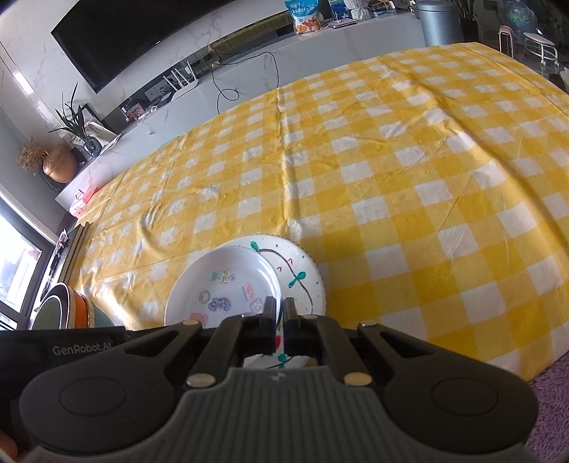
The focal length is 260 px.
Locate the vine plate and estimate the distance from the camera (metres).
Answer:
[302,278], 0.199 metres

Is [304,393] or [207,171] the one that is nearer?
[304,393]

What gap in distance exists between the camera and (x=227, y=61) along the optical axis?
140.5 centimetres

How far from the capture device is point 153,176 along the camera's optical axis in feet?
1.611

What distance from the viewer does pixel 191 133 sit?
54.5 centimetres

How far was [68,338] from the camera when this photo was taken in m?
0.089

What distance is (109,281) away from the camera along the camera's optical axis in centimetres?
34.4

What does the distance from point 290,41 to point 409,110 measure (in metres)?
1.329

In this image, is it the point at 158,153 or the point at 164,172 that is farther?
the point at 158,153

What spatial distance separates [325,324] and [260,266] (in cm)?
9.5

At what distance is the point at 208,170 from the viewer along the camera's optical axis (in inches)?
15.74

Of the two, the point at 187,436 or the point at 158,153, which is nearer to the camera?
the point at 187,436

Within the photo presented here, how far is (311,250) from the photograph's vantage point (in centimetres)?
23.5

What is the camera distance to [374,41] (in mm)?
1146

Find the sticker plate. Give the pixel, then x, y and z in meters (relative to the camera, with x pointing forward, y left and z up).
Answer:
(221, 285), at (0.189, 0.043, -0.033)

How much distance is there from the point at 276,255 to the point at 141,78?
1.906 metres

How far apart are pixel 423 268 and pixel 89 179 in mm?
2302

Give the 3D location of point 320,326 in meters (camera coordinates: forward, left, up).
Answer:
(0.088, -0.014, -0.030)

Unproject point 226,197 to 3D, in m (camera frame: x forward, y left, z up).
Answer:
(0.335, 0.069, 0.055)
